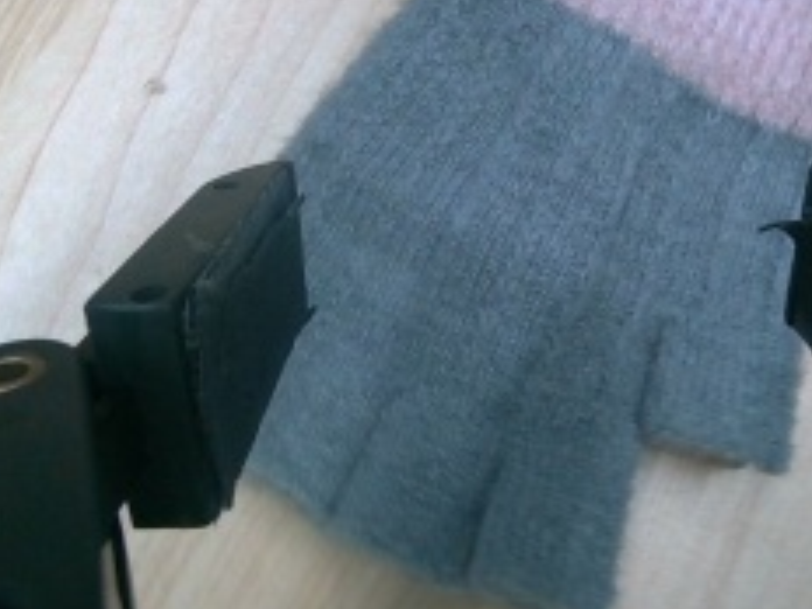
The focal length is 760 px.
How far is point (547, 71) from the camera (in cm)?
14.5
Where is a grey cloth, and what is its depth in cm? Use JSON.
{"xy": [537, 215], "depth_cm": 14.3}
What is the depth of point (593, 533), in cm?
13.1
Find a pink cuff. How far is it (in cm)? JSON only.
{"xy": [771, 47], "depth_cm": 14.5}
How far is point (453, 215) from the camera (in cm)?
14.3
